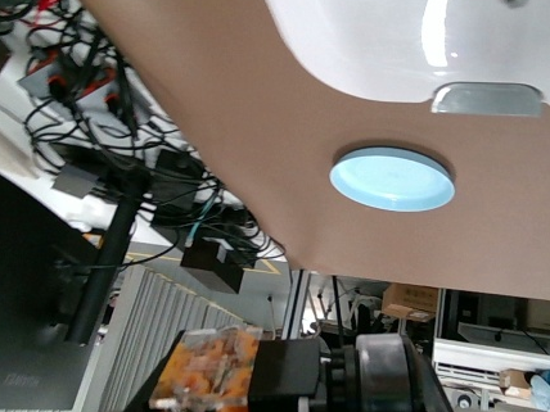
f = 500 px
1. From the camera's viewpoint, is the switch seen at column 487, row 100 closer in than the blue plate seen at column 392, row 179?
yep
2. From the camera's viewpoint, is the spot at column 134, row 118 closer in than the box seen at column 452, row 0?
nope
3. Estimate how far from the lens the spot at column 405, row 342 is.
13.3 cm
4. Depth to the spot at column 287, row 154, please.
76.9 cm
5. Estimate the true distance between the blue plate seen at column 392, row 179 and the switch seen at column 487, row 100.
46.1 cm
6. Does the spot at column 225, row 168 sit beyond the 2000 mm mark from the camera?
nope
